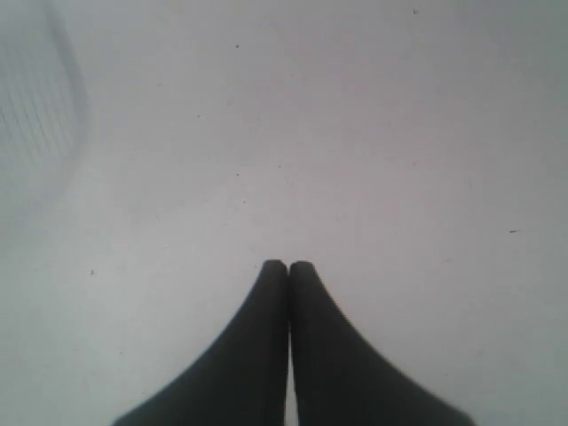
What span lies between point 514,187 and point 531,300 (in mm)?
76

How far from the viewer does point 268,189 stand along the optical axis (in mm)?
282

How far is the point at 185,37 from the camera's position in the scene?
26.5cm

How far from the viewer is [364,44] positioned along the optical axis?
260 mm

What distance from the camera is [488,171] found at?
0.271 metres

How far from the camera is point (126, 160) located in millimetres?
283

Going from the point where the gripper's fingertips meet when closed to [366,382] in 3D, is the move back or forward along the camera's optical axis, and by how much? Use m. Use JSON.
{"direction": "back", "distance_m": 0.054}

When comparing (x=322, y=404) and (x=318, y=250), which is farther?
(x=318, y=250)

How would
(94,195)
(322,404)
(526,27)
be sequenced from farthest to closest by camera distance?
(94,195)
(526,27)
(322,404)

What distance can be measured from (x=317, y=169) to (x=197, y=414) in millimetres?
223

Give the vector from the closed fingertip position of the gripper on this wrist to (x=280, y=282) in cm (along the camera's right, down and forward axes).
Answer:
(0.0, -1.0, -1.2)

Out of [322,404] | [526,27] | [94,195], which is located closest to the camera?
[322,404]

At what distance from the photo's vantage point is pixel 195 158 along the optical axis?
280mm

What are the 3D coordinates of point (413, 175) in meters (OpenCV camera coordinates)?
(0.081, -0.012, 0.274)

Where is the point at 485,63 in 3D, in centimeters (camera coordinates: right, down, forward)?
(11.9, -7.7, 25.8)

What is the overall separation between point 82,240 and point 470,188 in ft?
0.834

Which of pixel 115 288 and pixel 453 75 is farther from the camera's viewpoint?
pixel 115 288

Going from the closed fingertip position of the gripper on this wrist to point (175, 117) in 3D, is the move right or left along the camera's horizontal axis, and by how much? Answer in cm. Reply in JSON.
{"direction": "left", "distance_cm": 6.7}

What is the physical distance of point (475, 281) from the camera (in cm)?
28.6

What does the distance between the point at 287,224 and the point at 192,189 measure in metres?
0.066

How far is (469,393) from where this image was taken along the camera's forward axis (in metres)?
0.302

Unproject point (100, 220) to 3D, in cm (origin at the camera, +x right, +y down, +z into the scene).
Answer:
(-12.1, 1.8, 29.2)

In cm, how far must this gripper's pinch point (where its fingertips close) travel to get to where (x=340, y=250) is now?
17.1

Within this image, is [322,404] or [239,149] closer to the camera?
[322,404]

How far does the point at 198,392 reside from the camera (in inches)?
2.69

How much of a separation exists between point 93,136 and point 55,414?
20.6 centimetres

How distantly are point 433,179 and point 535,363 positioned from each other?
144 millimetres
